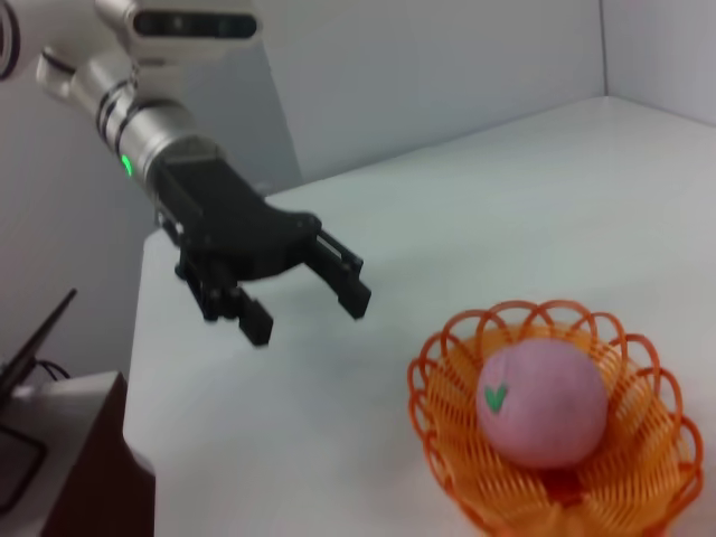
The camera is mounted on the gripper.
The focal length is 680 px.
Give me the depth of point (x=383, y=62). Use cm. Digits only.
78.7

how far away is point (x=405, y=30) from the camera in this shot
Use cm. Digits only.
77.6

Tell me the distance from the viewpoint to point (x=21, y=262). Use cm. Digits only.
111.2

What depth would a depth sensor at the camera report for point (x=421, y=18)? Use cm. Digits only.
77.3

How much is the distance from point (x=421, y=18) to point (x=232, y=436)? Use cm. Digits only.
54.7

how far behind point (x=435, y=366), depth-wise, is point (x=528, y=181)? Use cm. Digits only.
28.9

Tell me the distance from the camera to point (x=232, y=436). Use cm. Digits only.
41.6

How far apart, point to point, are point (x=21, y=262) and point (x=405, y=30)? Use cm. Digits only.
73.8

